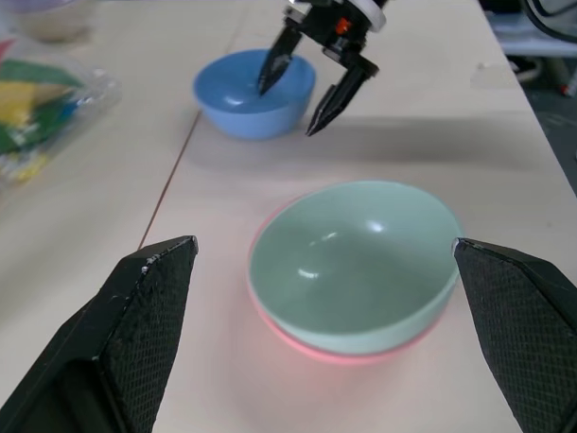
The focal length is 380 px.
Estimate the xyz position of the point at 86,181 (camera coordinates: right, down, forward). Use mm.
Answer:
(-202, -36, 372)

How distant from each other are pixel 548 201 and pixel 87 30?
660 millimetres

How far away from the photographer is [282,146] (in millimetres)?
379

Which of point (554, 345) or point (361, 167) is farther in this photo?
point (361, 167)

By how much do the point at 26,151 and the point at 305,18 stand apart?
30.0 cm

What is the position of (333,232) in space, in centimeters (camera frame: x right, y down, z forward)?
(3.4, 1.2, 28.5)

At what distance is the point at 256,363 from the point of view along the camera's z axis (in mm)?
240

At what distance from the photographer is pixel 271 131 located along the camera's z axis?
375 mm

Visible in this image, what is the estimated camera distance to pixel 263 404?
0.737 feet

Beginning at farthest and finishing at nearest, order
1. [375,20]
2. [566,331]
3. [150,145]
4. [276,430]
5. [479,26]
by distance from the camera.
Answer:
[479,26] > [150,145] > [375,20] > [276,430] > [566,331]

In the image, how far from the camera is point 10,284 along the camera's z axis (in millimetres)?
291

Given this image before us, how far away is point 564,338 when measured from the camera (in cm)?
6.1

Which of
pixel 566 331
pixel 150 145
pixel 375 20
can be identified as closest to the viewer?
pixel 566 331

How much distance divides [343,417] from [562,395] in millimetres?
180

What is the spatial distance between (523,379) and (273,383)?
0.607 feet

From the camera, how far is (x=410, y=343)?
198 millimetres

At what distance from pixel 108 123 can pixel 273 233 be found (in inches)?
11.17

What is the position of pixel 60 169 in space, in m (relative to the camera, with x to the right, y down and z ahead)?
(-0.237, -0.049, 0.384)

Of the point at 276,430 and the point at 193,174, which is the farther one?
the point at 193,174

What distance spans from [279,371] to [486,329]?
175 millimetres

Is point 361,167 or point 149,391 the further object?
point 361,167

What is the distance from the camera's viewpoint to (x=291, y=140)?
38.2 cm

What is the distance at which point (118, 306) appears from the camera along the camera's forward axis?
0.063 m
